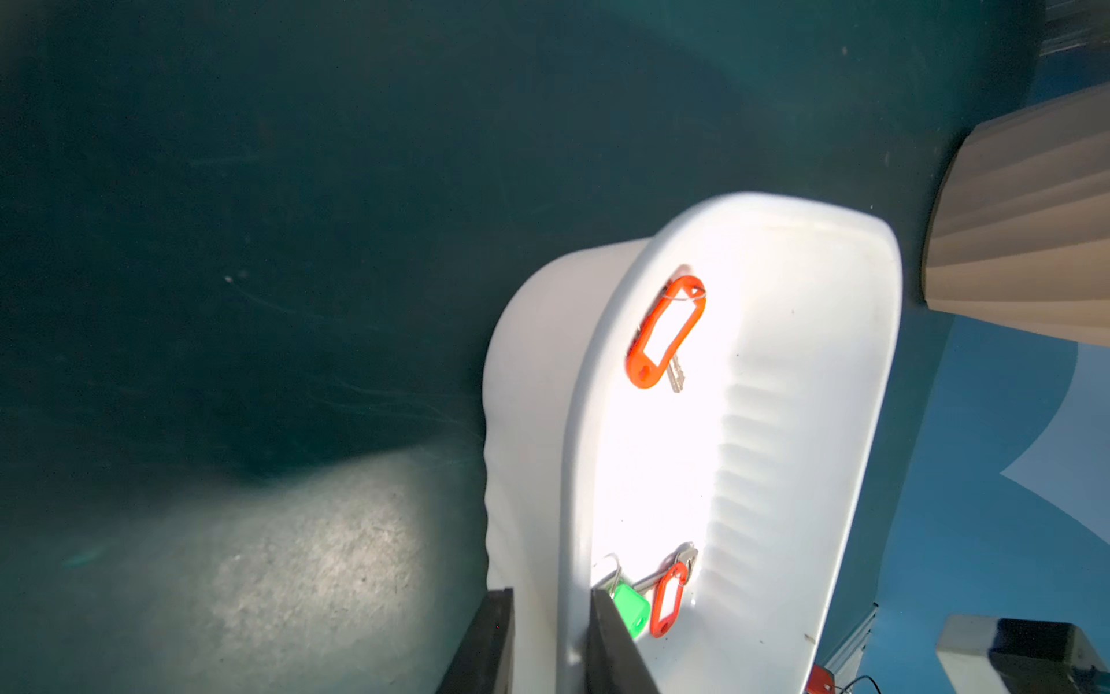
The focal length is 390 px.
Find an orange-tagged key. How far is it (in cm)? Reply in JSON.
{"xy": [680, 307], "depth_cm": 16.1}
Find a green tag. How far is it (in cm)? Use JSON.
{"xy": [633, 605], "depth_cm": 20.1}
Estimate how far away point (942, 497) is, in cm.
49.4
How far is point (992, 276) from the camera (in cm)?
31.1
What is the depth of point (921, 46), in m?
0.246
